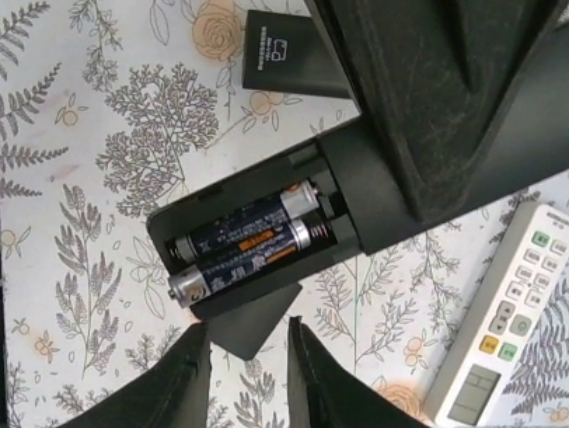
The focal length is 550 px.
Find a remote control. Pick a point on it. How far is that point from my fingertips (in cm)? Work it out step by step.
Where the fingertips would meet: pixel (249, 334), depth ≈ 14.9 cm
Remote control: pixel (529, 263), depth ≈ 32.5 cm
Forward = object depth - fingertip depth = 32.5 - 14.9 = 17.6 cm
Right of the fingertips ≈ 16.4 cm
Down from the fingertips ≈ -1.9 cm
Distance = sqrt(forward^2 + right^2 + down^2) = sqrt(17.6^2 + 16.4^2 + (-1.9)^2) = 24.1 cm
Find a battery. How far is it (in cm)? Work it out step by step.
Location: (276, 208)
Opposite edges: (173, 253), (317, 192)
Apparent span = sqrt((317 - 173)^2 + (253 - 192)^2) = 156 px
Physical span ≈ 4.4 cm
Distance from the camera = focal length * physical span / apparent span = 550 * 4.4 / 156 = 15.5 cm
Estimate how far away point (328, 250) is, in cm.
15.9
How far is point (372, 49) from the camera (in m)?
0.122
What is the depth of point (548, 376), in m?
0.366
